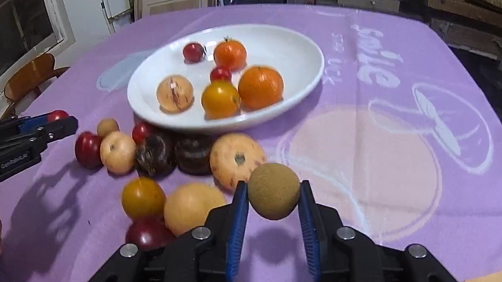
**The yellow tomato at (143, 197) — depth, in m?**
0.158 meters

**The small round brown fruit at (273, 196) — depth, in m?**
0.112 meters

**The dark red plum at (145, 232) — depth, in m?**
0.134 meters

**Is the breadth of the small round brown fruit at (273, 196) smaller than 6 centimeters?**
Yes

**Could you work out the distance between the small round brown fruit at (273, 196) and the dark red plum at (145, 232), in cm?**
9.6 centimeters

